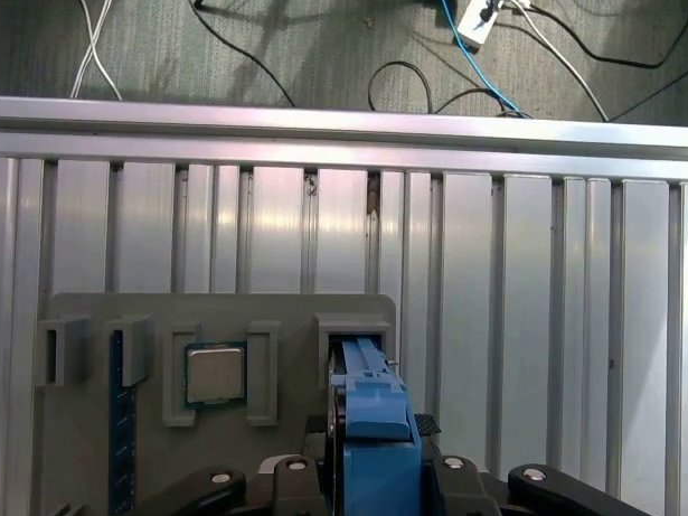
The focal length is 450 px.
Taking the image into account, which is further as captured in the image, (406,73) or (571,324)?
(406,73)

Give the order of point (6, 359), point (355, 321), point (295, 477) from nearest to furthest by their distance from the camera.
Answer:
point (295, 477) < point (355, 321) < point (6, 359)

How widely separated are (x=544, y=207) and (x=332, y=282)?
0.145 meters

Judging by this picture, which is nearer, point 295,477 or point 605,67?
point 295,477

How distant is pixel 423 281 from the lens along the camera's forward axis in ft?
0.922

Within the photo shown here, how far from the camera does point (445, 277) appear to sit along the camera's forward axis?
0.282m

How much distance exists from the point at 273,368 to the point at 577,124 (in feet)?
0.809

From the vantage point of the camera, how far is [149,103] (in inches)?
10.75

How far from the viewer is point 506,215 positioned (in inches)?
11.25

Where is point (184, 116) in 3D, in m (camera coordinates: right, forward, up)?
(-0.099, 0.273, 0.087)

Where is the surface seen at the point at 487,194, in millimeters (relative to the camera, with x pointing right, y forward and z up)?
(92, 286, 41)

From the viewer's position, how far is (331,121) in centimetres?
27.9

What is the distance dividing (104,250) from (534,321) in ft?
0.897

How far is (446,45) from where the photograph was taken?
1.157 meters

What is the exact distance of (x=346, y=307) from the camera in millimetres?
268

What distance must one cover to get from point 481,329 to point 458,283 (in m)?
0.033

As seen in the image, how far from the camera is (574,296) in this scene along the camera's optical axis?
287mm

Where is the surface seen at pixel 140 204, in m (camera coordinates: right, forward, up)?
(-0.126, 0.272, 0.033)

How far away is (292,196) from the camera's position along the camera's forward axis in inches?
10.94

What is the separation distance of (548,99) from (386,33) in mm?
461

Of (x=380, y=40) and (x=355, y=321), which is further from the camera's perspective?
(x=380, y=40)

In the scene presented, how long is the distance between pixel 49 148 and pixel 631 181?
1.216ft

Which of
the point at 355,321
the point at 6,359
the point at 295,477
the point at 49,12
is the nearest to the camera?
the point at 295,477
